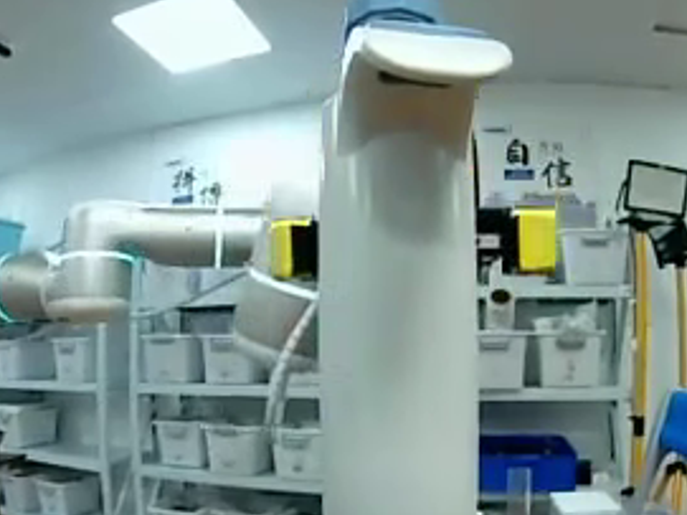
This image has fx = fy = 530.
point (249,140) camera range (cm):
322
straight-line distance point (647,171) to point (487,404) (cm):
139
point (536,34) depth (from camera) (cm):
236
point (538,391) z-depth (cm):
197
point (487,404) distance from lens (cm):
253
